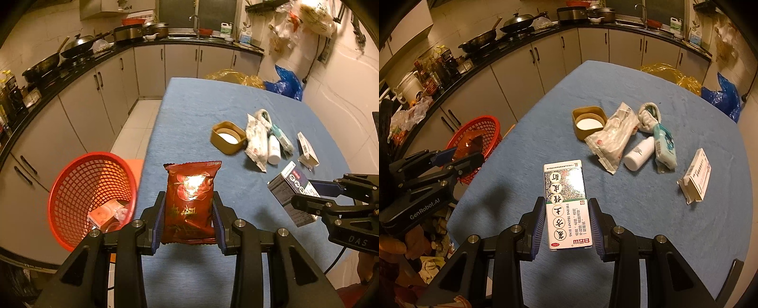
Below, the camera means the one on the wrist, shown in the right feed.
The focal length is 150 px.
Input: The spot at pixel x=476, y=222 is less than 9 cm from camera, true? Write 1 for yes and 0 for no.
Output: 0
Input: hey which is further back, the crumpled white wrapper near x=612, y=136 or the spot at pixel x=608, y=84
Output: the spot at pixel x=608, y=84
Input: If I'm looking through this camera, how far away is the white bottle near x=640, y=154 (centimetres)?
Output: 21.1 cm
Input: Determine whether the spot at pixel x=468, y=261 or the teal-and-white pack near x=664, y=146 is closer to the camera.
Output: the spot at pixel x=468, y=261
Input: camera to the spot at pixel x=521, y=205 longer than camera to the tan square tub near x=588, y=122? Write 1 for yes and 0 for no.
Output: 0
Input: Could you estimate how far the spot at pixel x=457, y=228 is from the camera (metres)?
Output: 0.210 m
